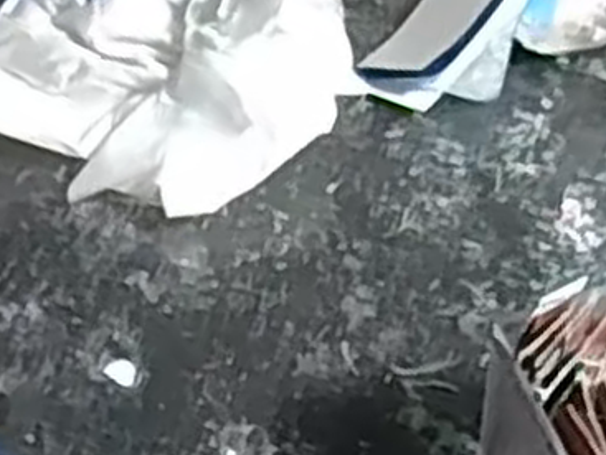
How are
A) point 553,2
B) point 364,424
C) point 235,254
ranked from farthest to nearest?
point 553,2, point 235,254, point 364,424

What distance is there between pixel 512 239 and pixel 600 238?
0.75 inches

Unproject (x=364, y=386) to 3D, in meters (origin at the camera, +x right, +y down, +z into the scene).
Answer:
(0.012, 0.033, 0.252)

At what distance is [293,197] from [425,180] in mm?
31

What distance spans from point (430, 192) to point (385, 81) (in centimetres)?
3.3

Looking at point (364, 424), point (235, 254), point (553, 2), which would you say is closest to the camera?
point (364, 424)

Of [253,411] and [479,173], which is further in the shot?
[479,173]

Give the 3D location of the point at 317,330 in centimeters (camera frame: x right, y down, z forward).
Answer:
(0.3, 2.2, 26.0)

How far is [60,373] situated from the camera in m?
0.254

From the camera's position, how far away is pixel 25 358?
0.841 ft

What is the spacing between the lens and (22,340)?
0.259 meters

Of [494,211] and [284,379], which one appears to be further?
[494,211]

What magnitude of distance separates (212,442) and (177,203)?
55mm

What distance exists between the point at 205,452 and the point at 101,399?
0.082 ft

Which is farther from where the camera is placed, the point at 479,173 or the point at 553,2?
the point at 553,2

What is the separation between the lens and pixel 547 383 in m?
0.192

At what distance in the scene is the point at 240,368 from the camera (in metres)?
0.254

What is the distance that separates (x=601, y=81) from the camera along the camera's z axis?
303 millimetres

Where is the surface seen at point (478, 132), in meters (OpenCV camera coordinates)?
(0.041, -0.023, 0.293)

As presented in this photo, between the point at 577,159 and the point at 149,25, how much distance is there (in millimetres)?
107

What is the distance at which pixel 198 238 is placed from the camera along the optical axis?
10.82 inches

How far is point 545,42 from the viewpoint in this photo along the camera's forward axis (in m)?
0.312

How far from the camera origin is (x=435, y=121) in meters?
0.296
